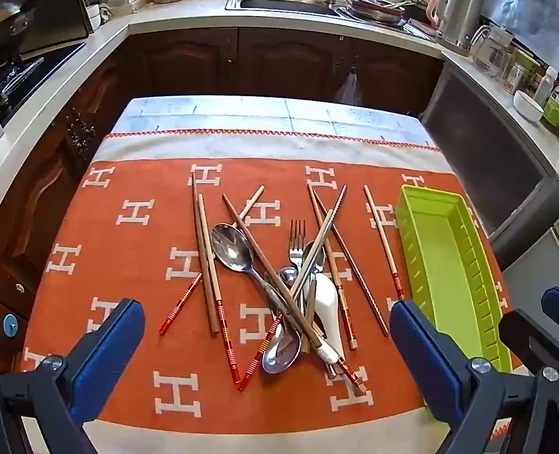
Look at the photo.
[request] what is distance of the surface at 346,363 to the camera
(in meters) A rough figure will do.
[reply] around 0.27 meters
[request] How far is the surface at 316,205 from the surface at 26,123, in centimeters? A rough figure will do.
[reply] around 49 centimeters
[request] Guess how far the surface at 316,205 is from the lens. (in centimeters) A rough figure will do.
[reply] around 40 centimeters
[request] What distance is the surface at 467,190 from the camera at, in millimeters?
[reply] around 793 millimeters
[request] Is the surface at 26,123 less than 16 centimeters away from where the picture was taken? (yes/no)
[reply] no
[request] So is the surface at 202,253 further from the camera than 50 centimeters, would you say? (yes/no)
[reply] no
